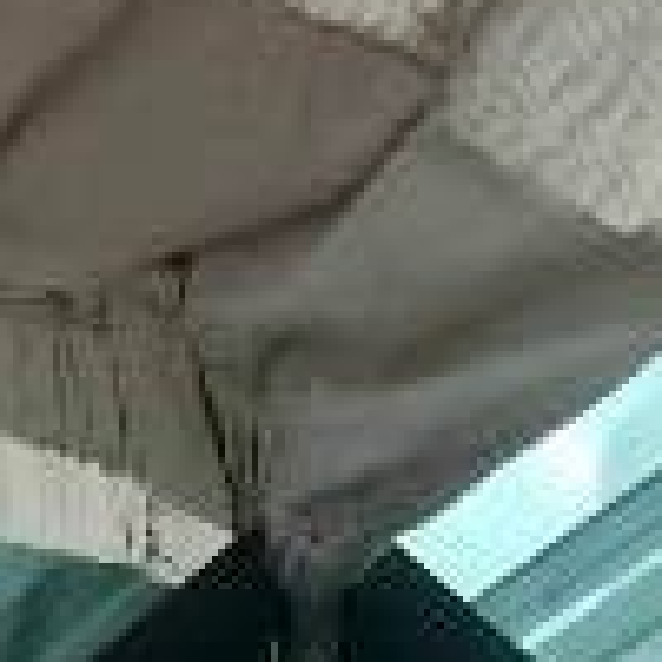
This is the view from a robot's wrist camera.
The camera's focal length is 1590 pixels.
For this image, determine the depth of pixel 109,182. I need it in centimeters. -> I'd say 16.5 cm.
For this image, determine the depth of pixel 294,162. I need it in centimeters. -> I'd say 15.8 cm.
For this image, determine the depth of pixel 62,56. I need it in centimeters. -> I'd say 16.1 cm.
